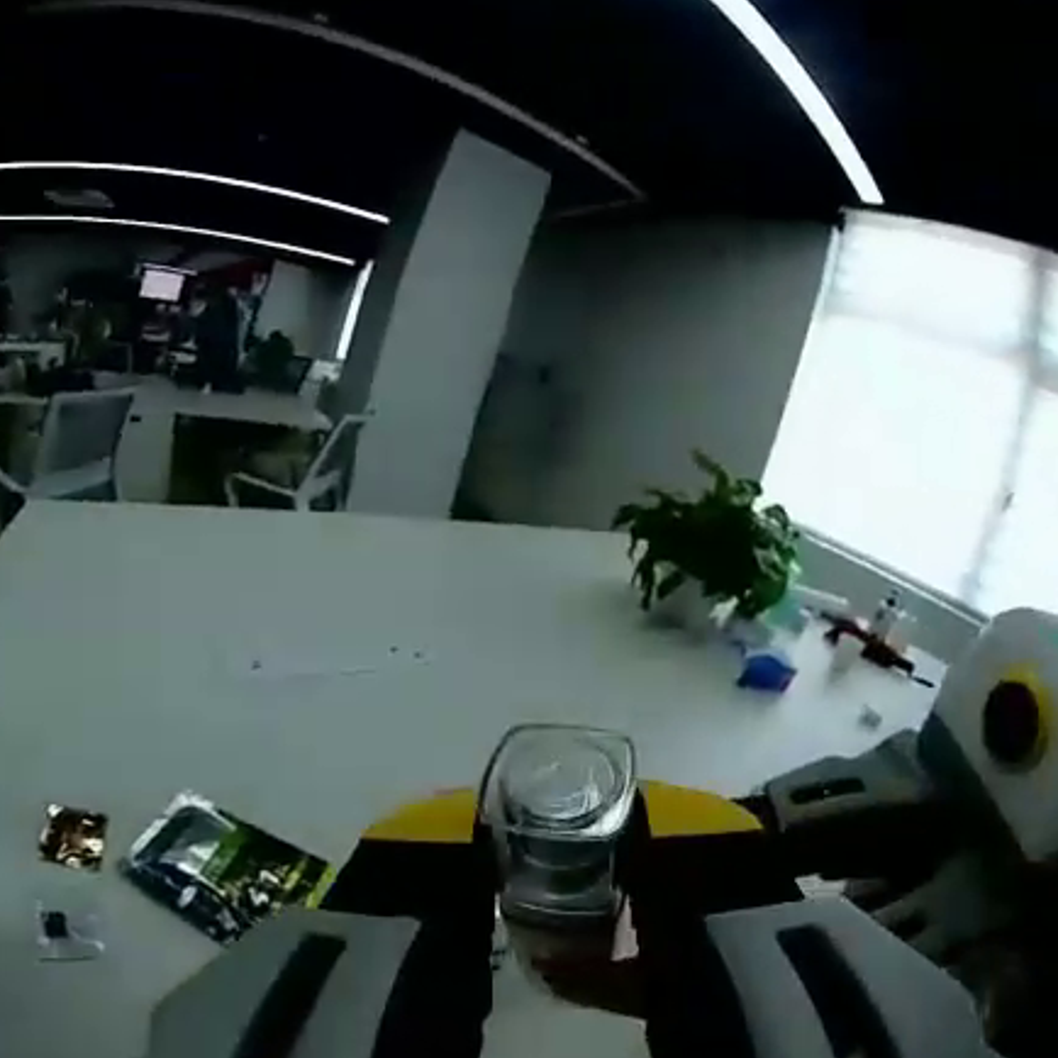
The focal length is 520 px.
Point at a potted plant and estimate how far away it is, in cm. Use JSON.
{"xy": [710, 549], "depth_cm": 100.1}
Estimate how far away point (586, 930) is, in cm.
9.0
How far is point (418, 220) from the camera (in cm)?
242.4
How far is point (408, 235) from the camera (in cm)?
249.8
